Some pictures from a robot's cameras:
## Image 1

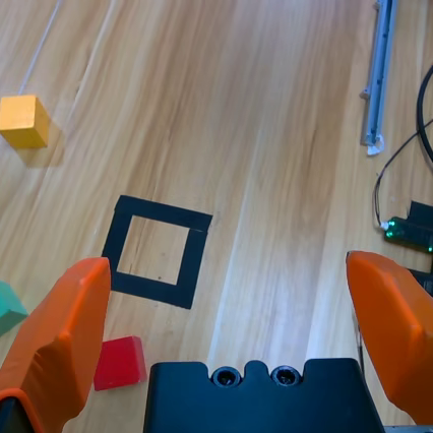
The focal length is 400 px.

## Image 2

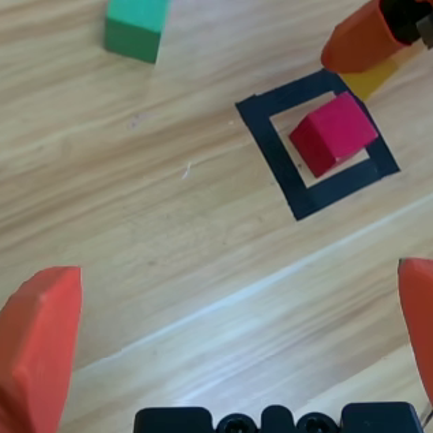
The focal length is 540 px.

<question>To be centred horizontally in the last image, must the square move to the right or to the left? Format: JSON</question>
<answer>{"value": "left"}</answer>
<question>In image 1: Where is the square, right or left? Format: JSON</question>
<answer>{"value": "left"}</answer>
